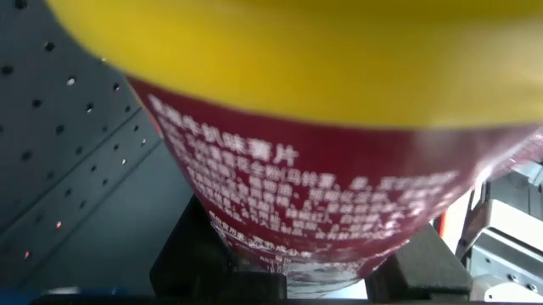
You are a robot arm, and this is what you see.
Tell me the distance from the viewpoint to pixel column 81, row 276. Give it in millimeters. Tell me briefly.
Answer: Along the camera's viewing axis, pixel column 81, row 276 is 218 millimeters out.
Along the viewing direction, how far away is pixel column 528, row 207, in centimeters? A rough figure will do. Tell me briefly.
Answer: In this image, the depth of pixel column 528, row 207 is roughly 30 centimeters.
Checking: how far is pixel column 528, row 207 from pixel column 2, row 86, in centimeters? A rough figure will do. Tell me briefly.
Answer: The Euclidean distance from pixel column 528, row 207 to pixel column 2, row 86 measures 46 centimeters.
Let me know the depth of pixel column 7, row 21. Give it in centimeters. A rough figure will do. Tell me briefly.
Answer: Looking through the camera, pixel column 7, row 21 is about 13 centimeters away.
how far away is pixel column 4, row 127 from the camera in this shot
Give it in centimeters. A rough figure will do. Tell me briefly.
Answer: Measured from the camera, pixel column 4, row 127 is 15 centimeters away.
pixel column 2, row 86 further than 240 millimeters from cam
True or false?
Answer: False
